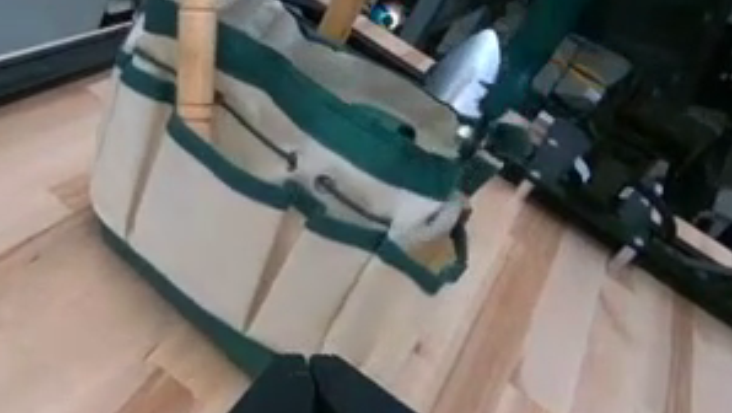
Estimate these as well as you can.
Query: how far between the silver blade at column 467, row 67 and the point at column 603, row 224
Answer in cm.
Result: 35.0
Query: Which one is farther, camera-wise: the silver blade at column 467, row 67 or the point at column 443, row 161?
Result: silver blade at column 467, row 67
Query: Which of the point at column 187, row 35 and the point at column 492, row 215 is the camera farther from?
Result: point at column 492, row 215
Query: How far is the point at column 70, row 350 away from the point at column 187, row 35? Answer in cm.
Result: 16.3
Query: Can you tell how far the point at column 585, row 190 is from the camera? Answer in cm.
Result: 79.9
